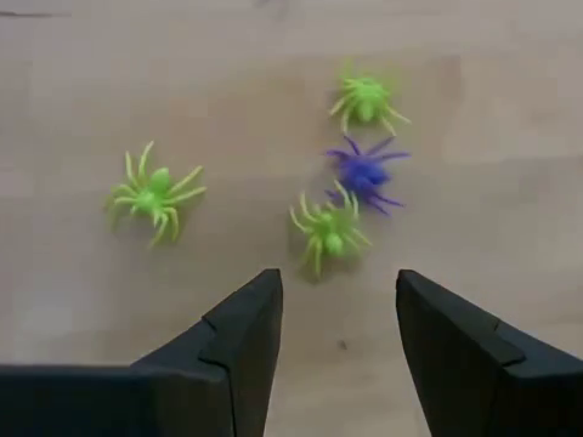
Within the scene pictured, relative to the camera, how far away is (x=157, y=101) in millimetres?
136

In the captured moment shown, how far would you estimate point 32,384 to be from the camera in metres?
0.035

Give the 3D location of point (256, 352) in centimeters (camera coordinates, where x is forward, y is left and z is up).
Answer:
(7.2, 0.6, -2.5)

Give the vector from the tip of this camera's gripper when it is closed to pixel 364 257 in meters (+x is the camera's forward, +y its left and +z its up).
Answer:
(0.037, -0.013, 0.005)

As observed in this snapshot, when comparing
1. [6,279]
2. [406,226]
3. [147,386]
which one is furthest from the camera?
[406,226]

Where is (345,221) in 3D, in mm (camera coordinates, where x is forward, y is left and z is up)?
(144, -20, -1)

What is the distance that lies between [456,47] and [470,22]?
1.4 centimetres

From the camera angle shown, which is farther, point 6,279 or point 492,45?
point 492,45

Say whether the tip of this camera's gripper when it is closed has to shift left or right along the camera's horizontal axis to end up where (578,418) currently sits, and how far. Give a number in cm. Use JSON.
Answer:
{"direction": "right", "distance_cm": 1.9}

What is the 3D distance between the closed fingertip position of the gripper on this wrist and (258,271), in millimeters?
40

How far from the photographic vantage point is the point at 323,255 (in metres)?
0.143

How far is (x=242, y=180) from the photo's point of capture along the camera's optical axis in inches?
5.49

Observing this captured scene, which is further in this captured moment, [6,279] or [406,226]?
[406,226]

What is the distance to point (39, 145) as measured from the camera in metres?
0.129

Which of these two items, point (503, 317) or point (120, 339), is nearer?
point (120, 339)

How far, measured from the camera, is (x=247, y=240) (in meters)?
0.139

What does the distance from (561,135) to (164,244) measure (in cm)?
16.8

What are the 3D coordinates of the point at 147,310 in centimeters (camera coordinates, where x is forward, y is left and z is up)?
(13.2, 4.8, -3.0)

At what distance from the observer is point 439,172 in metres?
0.153

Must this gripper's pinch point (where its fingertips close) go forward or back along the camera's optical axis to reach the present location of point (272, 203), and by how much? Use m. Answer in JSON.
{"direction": "forward", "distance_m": 0.032}

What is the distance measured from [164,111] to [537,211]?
152mm

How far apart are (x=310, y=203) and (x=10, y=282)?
100 mm

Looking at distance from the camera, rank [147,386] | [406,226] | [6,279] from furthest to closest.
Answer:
[406,226] > [6,279] > [147,386]

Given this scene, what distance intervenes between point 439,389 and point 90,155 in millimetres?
123

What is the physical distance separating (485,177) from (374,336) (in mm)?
78

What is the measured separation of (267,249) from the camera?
5.50 inches

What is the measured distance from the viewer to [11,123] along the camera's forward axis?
128 mm
